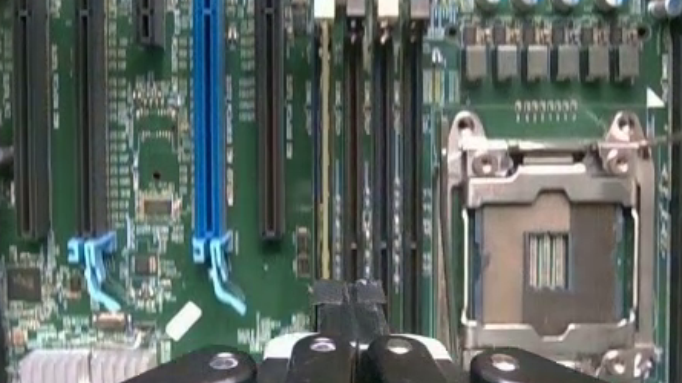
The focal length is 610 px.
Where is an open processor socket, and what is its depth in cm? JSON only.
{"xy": [549, 244], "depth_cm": 20.7}
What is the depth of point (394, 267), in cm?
20.8
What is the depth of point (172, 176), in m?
0.210
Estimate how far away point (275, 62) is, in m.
0.204
